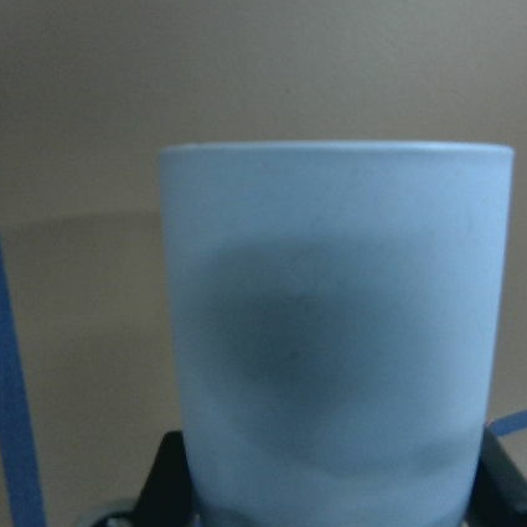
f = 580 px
Prompt: How much do I need to move up or down, in my own frame, to center the gripper on the cup located at <335, 321>?
1: 52 millimeters up
2: 52 millimeters down
Response: 1

